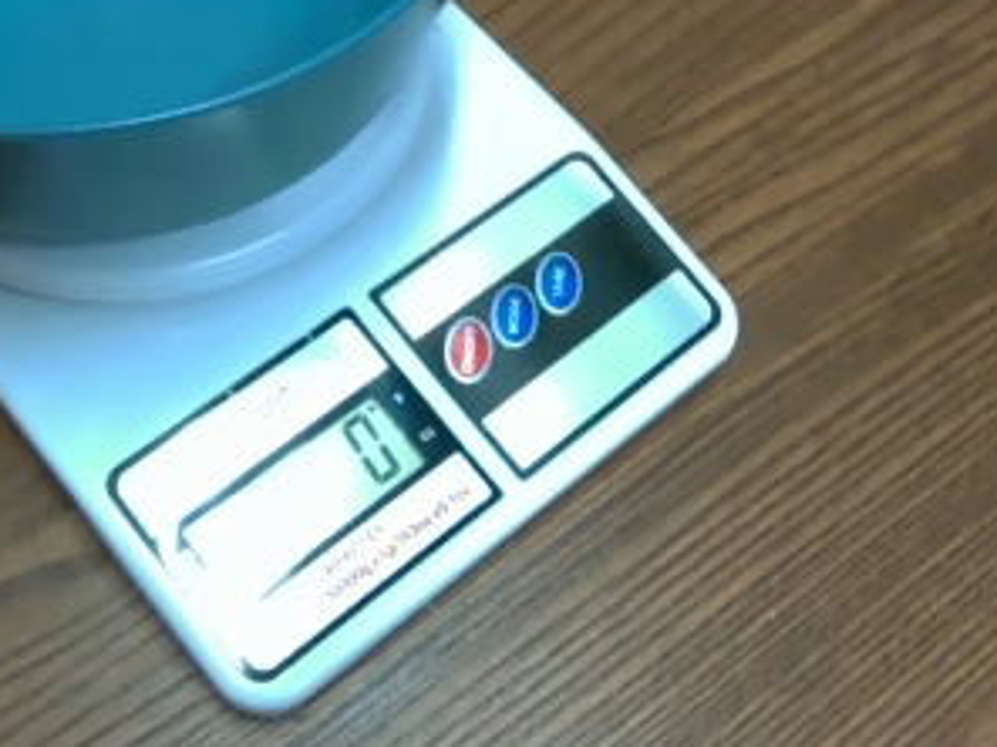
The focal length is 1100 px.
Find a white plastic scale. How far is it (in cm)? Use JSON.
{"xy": [311, 425], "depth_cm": 24.0}
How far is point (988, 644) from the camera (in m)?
0.253
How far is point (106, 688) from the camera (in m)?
0.236
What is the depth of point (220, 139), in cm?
18.2
